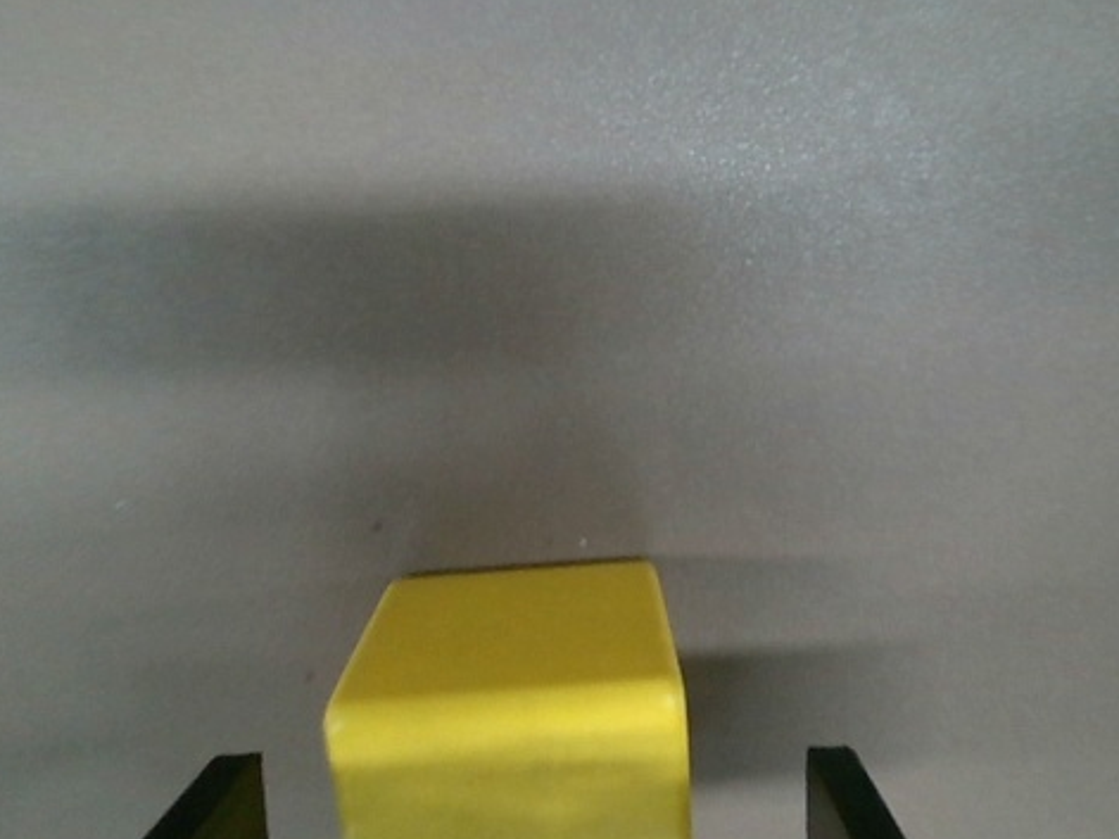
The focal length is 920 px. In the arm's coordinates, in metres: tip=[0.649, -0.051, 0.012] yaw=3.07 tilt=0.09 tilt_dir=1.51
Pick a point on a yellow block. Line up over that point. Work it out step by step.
Yellow block: pixel (516, 802)
Where the gripper would land: (536, 766)
Error right in the picture ≈ 0.000 m
Error up in the picture ≈ 0.015 m (measured parallel to the ground, though from here the point appears below the landing spot)
Picture right, in the arm's axes = (cos(yaw), sin(yaw)) = (cos(3.07), sin(3.07)) = (-0.997, 0.072)
Picture up, in the arm's axes = (-sin(yaw), cos(yaw)) = (-0.072, -0.997)
Move = error right · picture right + error up · picture up = 0.000 · (-0.997, 0.072) + 0.015 · (-0.072, -0.997) = (-0.001, -0.015) m
New position = tip + move = (0.649, -0.051) + (-0.001, -0.015) = (0.648, -0.066) m
Distance to move = √((-0.001)² + (-0.015)²) = 0.015 m
Lined up before the move (within 0.02 m)? 0.015 < 0.02, so yes
